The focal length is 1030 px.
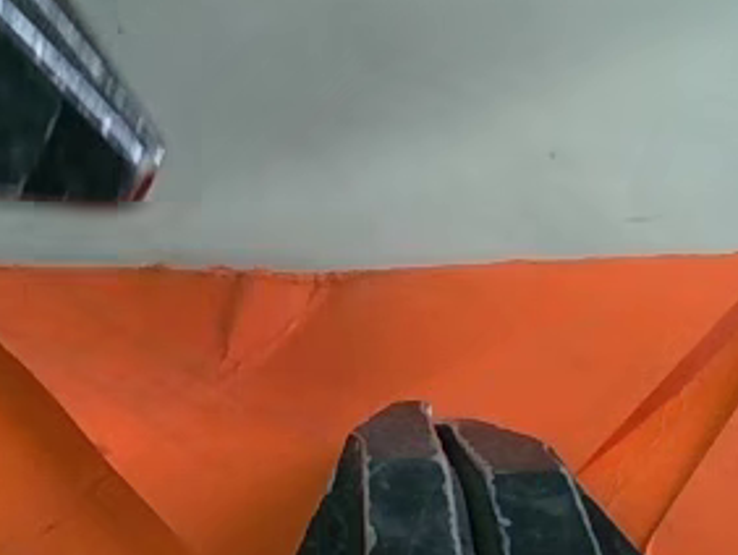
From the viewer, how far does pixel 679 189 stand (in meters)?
0.14

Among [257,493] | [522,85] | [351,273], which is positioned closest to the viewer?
[257,493]

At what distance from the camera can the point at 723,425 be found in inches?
4.39

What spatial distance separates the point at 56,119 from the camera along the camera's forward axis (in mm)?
83

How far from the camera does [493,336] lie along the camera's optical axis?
12.2cm

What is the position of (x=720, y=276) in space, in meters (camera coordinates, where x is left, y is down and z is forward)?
(-0.043, 0.000, 0.126)

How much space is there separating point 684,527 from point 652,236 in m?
0.04

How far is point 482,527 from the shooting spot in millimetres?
71

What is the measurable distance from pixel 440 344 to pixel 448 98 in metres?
0.05

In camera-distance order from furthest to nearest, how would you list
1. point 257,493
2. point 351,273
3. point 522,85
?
point 522,85 > point 351,273 > point 257,493

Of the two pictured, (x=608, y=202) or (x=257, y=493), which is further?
(x=608, y=202)

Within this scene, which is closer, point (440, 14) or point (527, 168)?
point (527, 168)

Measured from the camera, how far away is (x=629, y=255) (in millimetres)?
130

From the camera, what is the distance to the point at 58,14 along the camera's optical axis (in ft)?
0.28

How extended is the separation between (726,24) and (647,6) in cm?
1.3

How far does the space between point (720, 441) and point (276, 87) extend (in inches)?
3.36

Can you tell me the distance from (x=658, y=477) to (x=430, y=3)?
0.311ft

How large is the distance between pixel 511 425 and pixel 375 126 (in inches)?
2.23

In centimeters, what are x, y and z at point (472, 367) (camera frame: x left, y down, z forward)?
(-1.2, 1.1, 11.8)

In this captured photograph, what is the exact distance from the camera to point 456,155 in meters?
0.15

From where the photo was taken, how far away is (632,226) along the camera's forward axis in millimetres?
134

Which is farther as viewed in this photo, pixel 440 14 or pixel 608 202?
pixel 440 14

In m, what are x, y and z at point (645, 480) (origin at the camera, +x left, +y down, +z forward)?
(-0.029, 0.022, 0.107)
